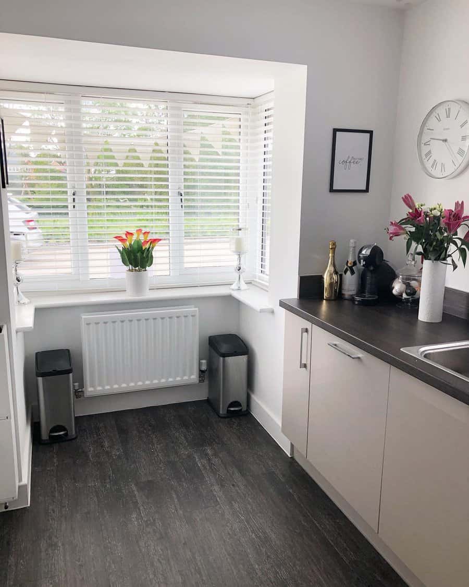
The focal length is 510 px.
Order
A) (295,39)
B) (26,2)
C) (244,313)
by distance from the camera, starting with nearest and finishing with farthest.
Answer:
(26,2) → (295,39) → (244,313)

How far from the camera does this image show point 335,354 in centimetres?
226

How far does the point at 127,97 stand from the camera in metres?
3.30

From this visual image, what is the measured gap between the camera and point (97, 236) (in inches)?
135

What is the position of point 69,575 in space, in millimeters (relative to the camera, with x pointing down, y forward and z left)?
(1139, 2053, 666)

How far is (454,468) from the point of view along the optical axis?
160 cm

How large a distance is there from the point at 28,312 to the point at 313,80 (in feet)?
6.62

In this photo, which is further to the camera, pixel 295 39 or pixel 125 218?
pixel 125 218

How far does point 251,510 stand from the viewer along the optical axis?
247cm

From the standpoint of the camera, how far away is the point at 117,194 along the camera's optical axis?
3438mm

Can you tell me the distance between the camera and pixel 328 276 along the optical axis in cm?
274

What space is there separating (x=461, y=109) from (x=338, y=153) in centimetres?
64

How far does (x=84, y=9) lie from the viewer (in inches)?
87.5

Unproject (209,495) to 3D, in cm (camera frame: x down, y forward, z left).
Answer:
(103, 260, 13)

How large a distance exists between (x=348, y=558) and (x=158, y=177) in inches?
101

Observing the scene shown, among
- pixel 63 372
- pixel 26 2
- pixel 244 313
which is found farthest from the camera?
pixel 244 313

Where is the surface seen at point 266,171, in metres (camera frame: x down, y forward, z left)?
(-0.84, 3.49, -0.22)

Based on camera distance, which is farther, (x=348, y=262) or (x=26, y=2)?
(x=348, y=262)

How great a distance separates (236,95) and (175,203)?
86 centimetres

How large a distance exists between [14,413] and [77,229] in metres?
1.37

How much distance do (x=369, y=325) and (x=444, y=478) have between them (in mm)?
751

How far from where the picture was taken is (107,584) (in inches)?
79.1

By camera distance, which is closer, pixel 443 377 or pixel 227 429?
pixel 443 377
